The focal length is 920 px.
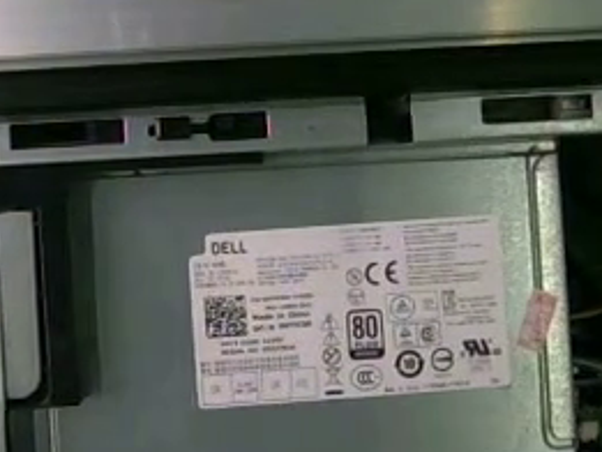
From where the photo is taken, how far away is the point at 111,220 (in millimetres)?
218

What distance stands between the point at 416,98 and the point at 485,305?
0.178ft

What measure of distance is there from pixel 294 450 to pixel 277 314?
0.03 meters

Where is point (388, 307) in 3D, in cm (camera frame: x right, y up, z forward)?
(2.1, -2.0, 22.9)

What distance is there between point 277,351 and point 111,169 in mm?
60

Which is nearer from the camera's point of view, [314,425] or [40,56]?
[314,425]

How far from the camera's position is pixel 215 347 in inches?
8.76

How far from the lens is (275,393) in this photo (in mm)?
225

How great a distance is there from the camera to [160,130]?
8.30 inches

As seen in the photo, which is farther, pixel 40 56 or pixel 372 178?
pixel 40 56

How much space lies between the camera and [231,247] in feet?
0.73

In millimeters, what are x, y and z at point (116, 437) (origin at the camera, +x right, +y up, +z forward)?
(-45, -51, 219)

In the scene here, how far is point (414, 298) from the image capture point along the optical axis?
230mm

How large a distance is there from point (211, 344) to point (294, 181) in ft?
0.15

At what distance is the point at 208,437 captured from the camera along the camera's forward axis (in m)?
0.22

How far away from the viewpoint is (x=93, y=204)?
217 mm

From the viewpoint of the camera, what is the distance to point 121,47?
0.37m

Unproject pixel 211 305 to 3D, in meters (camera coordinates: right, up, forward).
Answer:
(-0.022, -0.019, 0.222)

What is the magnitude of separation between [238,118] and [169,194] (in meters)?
0.03

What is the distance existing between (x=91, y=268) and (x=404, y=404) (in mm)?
84
